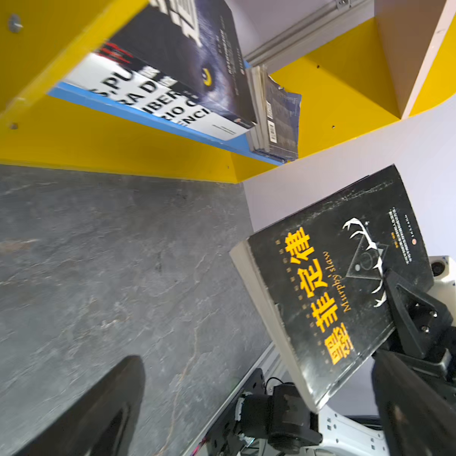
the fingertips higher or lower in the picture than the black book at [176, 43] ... lower
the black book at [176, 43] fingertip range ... 23.8 cm
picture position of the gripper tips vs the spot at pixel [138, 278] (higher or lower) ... lower
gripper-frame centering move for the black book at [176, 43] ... left by 6.2 cm and up by 11.9 cm
